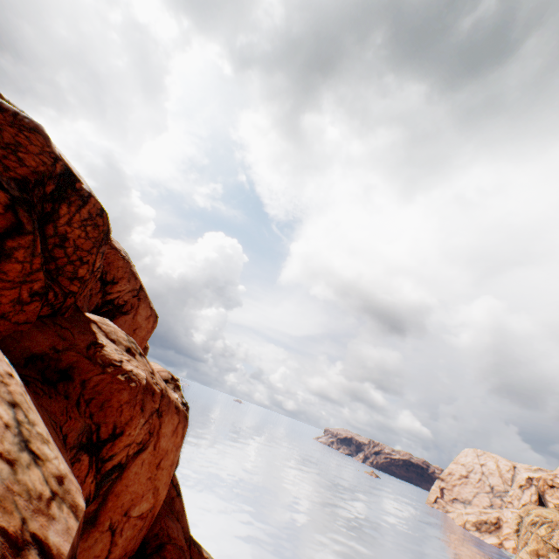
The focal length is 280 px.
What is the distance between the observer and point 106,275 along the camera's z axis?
80.9 ft

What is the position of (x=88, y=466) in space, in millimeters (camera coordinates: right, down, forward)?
(-8018, 7871, 11742)

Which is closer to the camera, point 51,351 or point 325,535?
point 51,351

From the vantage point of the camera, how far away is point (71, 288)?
43.1ft

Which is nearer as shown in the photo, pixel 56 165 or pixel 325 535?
pixel 56 165

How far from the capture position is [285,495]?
197 ft

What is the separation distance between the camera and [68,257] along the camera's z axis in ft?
42.3

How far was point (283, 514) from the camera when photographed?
49.2 meters

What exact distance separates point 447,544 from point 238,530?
207ft

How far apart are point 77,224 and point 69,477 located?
1176 centimetres

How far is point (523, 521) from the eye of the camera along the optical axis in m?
78.4

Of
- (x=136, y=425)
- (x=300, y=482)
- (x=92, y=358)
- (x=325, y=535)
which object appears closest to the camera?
(x=92, y=358)

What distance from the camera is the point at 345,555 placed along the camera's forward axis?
42.3 m

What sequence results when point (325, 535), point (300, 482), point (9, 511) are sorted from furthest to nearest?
point (300, 482) > point (325, 535) > point (9, 511)

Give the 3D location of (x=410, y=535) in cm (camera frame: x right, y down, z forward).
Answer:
(2993, 5876, 6406)

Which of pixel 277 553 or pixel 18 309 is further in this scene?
pixel 277 553

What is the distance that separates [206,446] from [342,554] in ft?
149

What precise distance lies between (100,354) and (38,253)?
5.62 m

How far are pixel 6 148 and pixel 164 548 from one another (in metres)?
25.4

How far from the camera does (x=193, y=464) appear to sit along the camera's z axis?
5834cm

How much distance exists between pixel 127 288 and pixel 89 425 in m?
17.4

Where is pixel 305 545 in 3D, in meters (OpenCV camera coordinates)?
(3.77, 38.90, 40.88)

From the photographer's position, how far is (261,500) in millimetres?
52469
